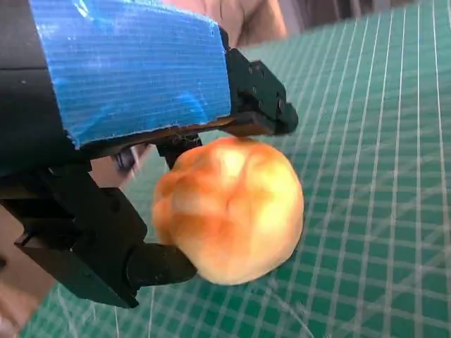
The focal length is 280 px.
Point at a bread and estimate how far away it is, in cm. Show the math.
Location: (227, 205)
Endpoints: (177, 161), (290, 255)
Span in pixels = √((290 − 177)² + (255 − 161)²) = 147 px
True span ≈ 6.5 cm
Depth = focal length × true span ÷ span in pixels = 280 × 6.5 ÷ 147 = 12.4 cm
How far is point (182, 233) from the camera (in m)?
0.11
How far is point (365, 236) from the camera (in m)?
0.13
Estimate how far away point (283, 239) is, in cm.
11.4
